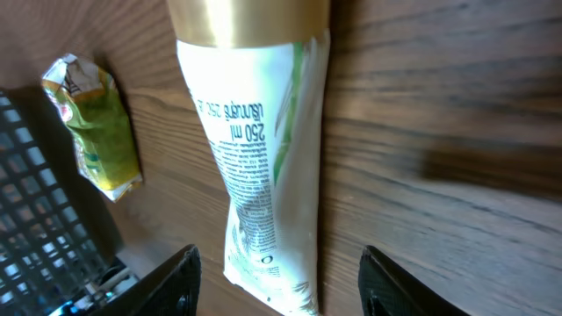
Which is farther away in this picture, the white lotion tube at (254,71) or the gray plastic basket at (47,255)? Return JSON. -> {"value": "gray plastic basket"}
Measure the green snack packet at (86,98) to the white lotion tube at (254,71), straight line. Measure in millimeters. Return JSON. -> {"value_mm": 200}
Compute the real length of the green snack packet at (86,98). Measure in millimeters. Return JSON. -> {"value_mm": 134}
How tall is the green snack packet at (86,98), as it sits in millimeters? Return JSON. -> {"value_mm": 46}
